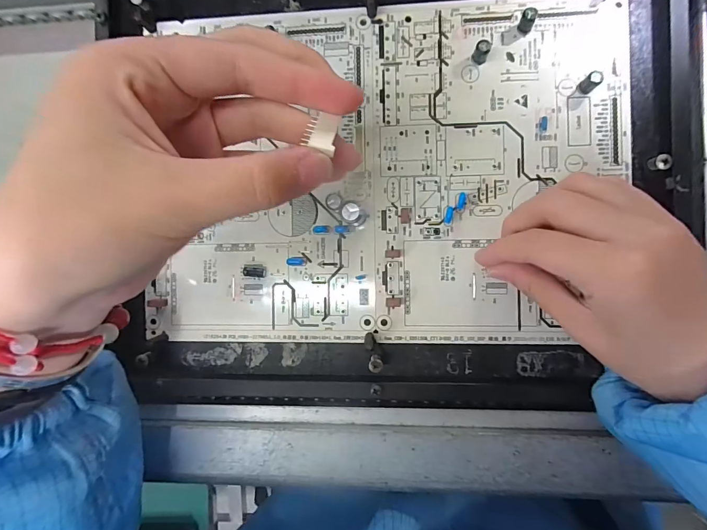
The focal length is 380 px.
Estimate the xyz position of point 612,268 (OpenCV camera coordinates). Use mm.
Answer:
(100, 1, 141)

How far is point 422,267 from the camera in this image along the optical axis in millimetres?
218

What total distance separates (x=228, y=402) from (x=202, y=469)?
0.037 m

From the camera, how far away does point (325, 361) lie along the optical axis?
22.7 cm

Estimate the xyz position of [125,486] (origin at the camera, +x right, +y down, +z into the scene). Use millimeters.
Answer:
(-108, 105, 187)

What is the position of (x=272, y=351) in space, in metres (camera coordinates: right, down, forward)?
(-0.049, 0.052, 0.232)

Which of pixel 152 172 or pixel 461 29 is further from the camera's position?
pixel 461 29

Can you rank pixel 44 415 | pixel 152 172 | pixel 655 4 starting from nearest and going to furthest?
1. pixel 152 172
2. pixel 44 415
3. pixel 655 4

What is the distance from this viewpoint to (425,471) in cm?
21.1

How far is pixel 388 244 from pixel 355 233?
2.1 cm

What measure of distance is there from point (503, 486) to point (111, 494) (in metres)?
0.195

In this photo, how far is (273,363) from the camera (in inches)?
9.12

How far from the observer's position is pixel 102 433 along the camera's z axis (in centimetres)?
16.9

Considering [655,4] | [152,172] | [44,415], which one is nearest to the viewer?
[152,172]

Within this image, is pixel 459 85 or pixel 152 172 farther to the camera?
pixel 459 85

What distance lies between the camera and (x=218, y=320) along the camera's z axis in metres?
0.236

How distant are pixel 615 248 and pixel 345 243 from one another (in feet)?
0.440

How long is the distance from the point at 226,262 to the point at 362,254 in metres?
0.084

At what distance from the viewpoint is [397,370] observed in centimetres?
22.3

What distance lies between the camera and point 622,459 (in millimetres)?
197

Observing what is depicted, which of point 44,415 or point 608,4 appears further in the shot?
point 608,4

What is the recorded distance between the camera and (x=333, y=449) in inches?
8.50

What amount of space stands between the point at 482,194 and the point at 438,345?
0.299 ft
